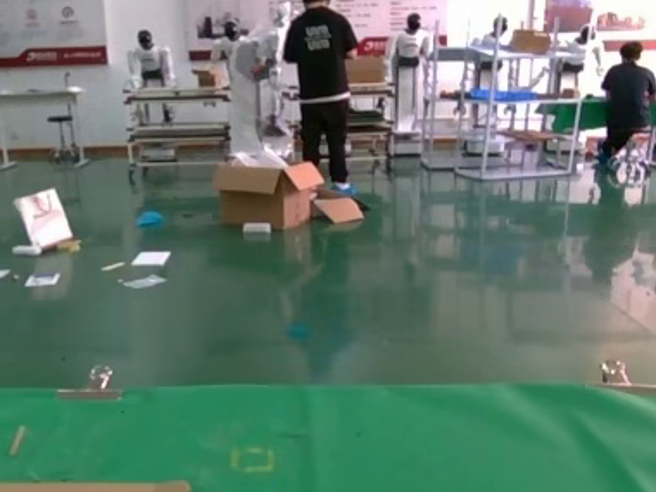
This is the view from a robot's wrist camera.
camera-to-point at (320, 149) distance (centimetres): 558
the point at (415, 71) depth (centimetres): 719
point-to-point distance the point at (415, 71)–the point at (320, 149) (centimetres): 213
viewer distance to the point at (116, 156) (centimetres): 749
